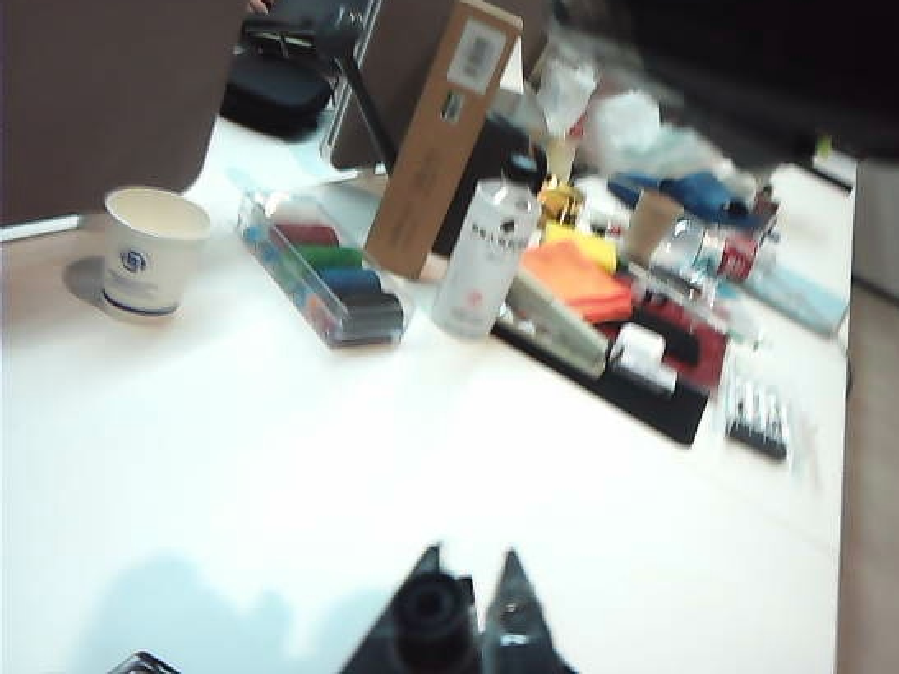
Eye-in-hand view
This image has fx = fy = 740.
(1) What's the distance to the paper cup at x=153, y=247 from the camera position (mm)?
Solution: ~537 mm
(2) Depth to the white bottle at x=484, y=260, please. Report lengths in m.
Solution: ~0.704 m
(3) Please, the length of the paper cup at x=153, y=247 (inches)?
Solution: ~3.8 in
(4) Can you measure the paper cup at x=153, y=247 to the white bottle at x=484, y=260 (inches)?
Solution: ~11.0 in
